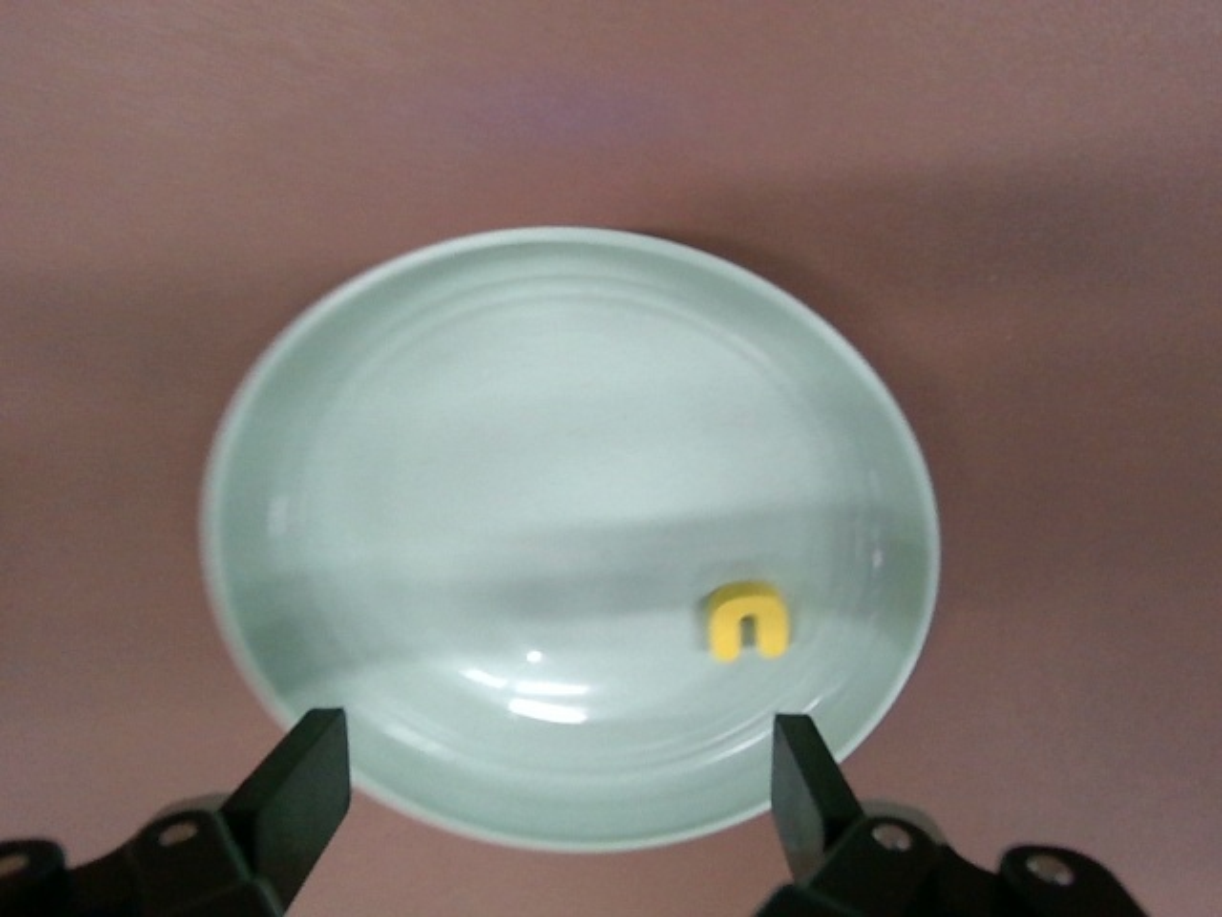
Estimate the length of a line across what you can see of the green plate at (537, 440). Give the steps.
True span ≈ 19.5 cm
Edges: (201, 539), (940, 539)
Apparent span = 940 − 201 = 739 px
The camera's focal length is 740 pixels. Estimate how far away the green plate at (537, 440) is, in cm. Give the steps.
Depth = focal length × true span ÷ apparent span = 740 × 19.5 ÷ 739 = 19.5 cm
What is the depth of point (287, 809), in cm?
12.2
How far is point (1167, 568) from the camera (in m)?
0.217
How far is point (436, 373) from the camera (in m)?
0.198
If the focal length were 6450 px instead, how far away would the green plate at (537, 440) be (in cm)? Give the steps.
Depth = focal length × true span ÷ apparent span = 6450 × 19.5 ÷ 739 = 170.2 cm
